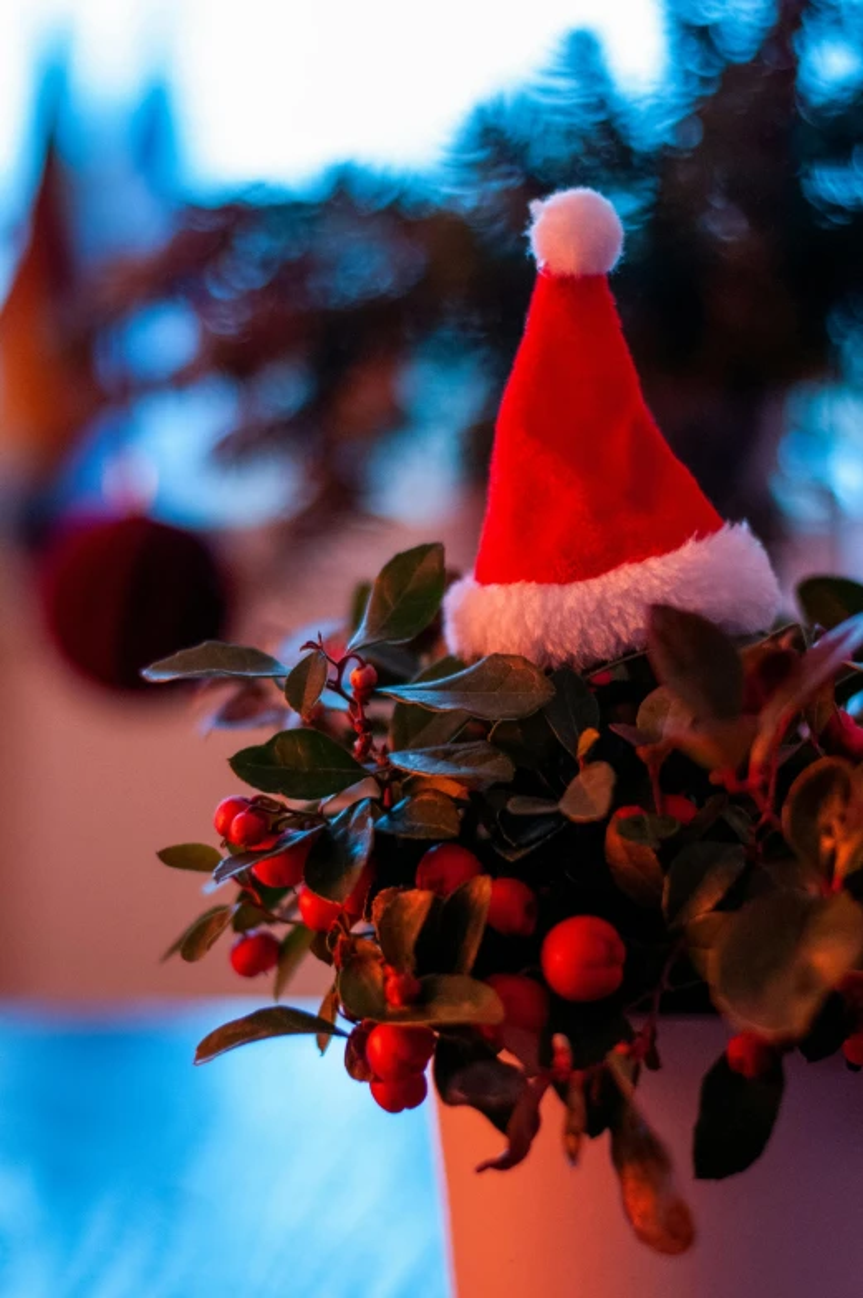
**Does the green leaf seen at 484,689 fall at a range of less than 300 millimeters from the camera?**
Yep.

**In the actual world, the santa hat seen at 592,484 is how far from the blurred red ornament seen at 128,595, in millimeters? A rough figure will do.**
About 259 millimeters.

**How much farther than the santa hat seen at 592,484 is the blurred red ornament seen at 128,595 from the camera, in millimeters? A rough figure will do.**
About 234 millimeters.

**How far back is pixel 461,280 relative to pixel 708,878, as seen by the camera, in millimeters? A rough figure will do.**
About 217 millimeters.

**If you measured straight from the white pom pom seen at 575,232 to the green leaf seen at 484,689 with a ruler, what would you get, in millimeters? A rough figure will do.**
About 75 millimeters.

**Camera distance of the white pom pom, in millimeters? A rough figure will do.**
About 241 millimeters.

**Of the two, the red berry seen at 583,959 and pixel 539,545, which one is farther back?**
Pixel 539,545.

